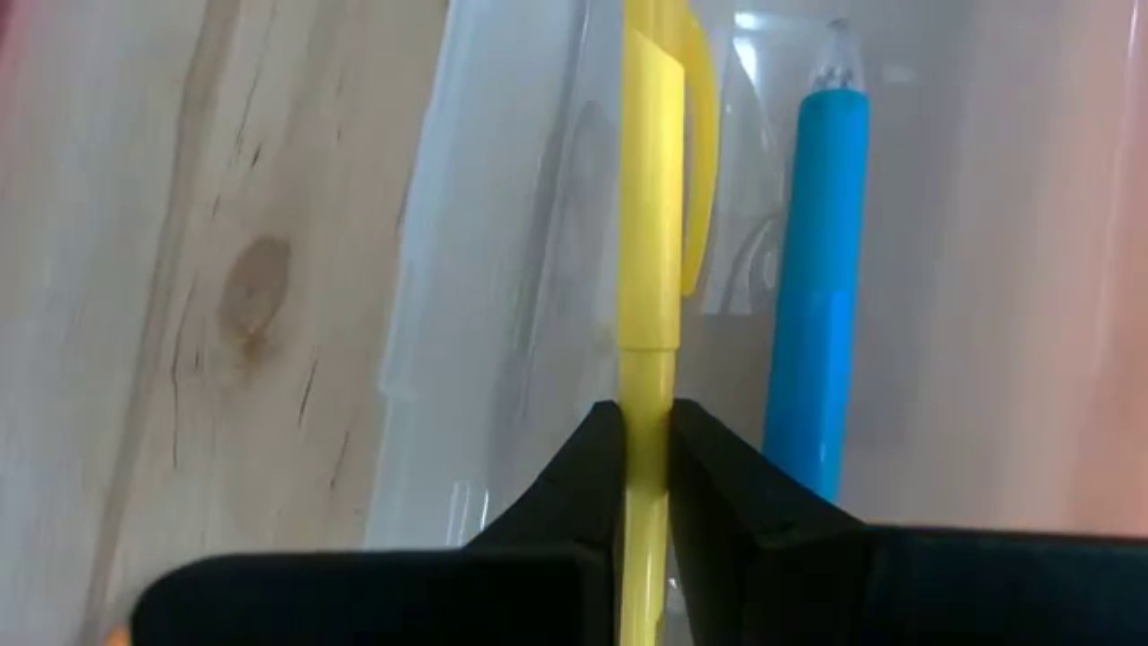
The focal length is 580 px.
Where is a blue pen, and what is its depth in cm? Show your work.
Position in the image: (817, 323)
Endpoints: (780, 256), (857, 263)
Apparent span = sqrt((857 - 780)^2 + (263 - 256)^2) = 77 px
Physical span ≈ 1.3 cm
Depth = focal length * physical span / apparent span = 580 * 1.3 / 77 = 9.8 cm
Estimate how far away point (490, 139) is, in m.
0.133
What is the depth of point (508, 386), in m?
0.128
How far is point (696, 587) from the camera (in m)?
0.077
